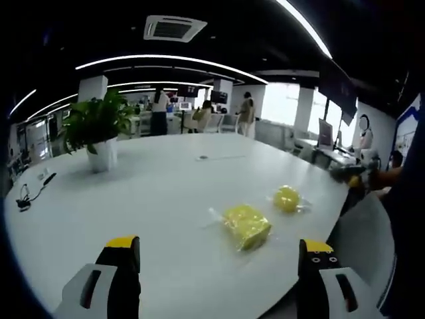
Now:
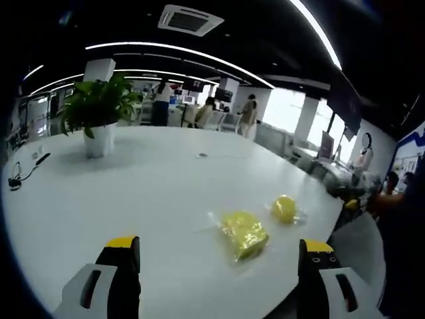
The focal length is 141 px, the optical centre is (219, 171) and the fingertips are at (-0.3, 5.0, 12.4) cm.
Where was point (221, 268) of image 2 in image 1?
[223, 261]
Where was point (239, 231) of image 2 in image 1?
[241, 223]
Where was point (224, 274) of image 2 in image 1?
[226, 267]
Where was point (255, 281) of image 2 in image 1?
[258, 271]
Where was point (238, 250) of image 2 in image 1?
[241, 241]
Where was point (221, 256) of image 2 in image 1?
[224, 250]
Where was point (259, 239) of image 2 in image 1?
[261, 229]
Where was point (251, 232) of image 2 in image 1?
[253, 224]
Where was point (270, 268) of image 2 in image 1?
[274, 258]
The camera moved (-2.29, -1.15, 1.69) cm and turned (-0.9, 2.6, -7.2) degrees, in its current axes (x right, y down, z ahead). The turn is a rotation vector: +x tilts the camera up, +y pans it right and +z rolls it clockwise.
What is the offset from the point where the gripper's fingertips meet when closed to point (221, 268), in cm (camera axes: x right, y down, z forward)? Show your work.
In image 1: (223, 261)
Lens distortion: too large to triangulate
Depth ≈ 20.6 cm
Right of the camera ≈ 0.3 cm
Down from the camera ≈ 17.1 cm
From the fingertips = (right, down, depth) - fingertips = (0.3, 17.1, 20.6) - (-0.3, 5.0, 12.4) = (0.6, 12.1, 8.2) cm
Between the fingers? no
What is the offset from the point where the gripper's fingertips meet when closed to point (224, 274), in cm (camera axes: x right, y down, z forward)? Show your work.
In image 1: (226, 267)
Lens distortion: too large to triangulate
Depth ≈ 19.5 cm
Right of the camera ≈ 0.8 cm
Down from the camera ≈ 17.7 cm
From the fingertips = (right, down, depth) - fingertips = (0.8, 17.7, 19.5) - (-0.3, 5.0, 12.4) = (1.1, 12.7, 7.1) cm
Between the fingers? no
